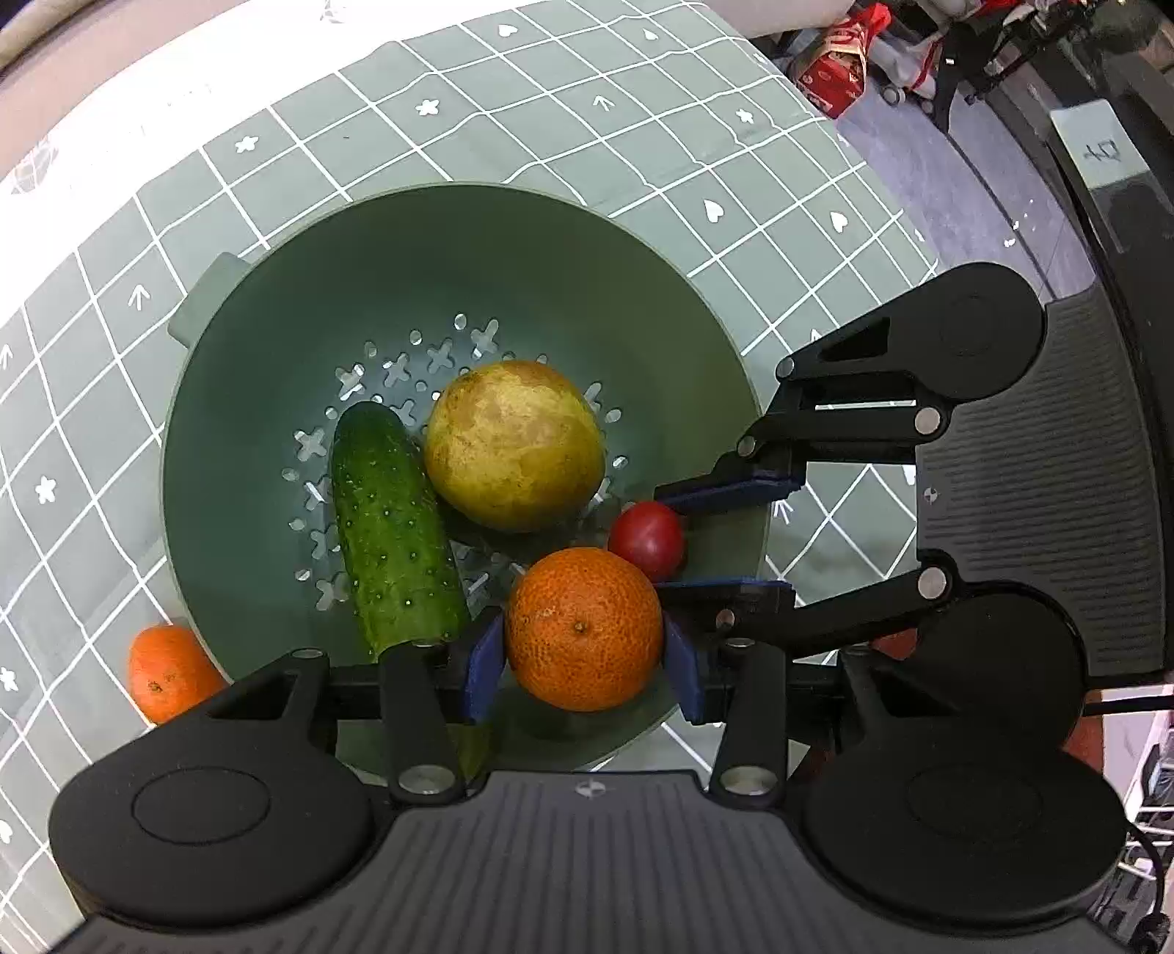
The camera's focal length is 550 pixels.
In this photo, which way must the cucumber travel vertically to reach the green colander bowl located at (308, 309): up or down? up
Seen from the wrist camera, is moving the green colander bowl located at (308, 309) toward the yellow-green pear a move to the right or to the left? right
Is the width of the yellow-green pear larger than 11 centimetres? no
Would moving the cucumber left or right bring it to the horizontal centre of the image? right
